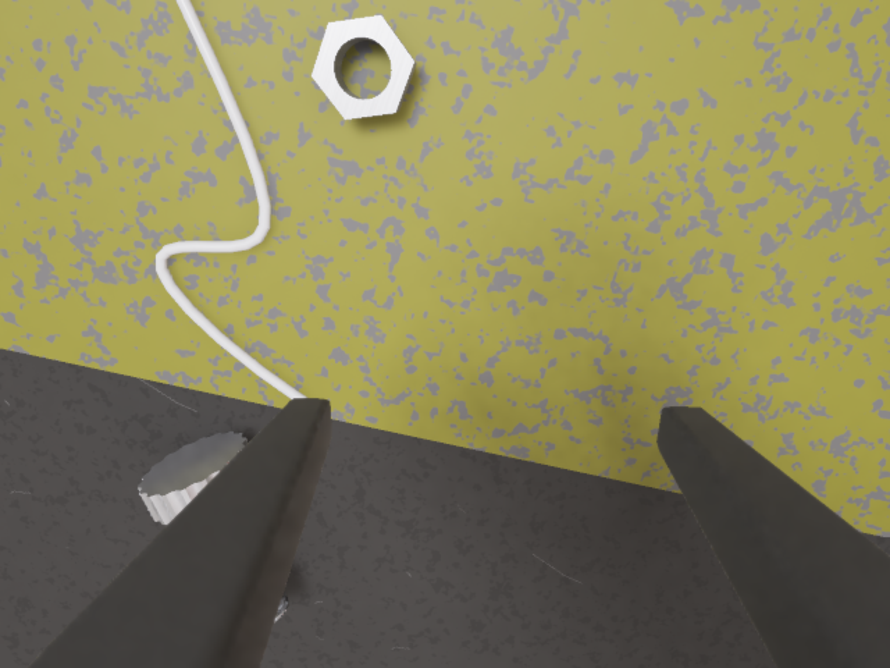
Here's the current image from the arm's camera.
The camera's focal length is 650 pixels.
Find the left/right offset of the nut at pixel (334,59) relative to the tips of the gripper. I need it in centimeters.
4.1 centimeters left

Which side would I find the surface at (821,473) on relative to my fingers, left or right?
Right

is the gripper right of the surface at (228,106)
Yes

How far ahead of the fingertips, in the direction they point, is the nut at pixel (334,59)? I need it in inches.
Approximately 3.7 inches

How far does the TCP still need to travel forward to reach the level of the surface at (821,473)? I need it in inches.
Approximately 4.1 inches

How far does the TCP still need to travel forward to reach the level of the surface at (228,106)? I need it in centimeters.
Approximately 10.4 centimeters

